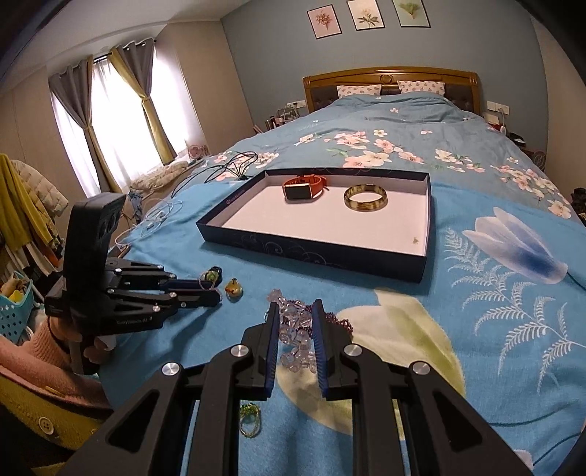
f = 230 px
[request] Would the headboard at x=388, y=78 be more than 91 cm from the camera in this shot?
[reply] yes
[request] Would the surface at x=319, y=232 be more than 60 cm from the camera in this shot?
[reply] no
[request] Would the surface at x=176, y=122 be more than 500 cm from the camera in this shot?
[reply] no
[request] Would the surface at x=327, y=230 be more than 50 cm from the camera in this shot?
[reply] no
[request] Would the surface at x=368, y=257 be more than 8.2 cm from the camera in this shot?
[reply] yes
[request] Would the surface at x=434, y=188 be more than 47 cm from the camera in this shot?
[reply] no
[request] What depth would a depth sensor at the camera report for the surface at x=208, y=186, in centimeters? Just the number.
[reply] 52.5
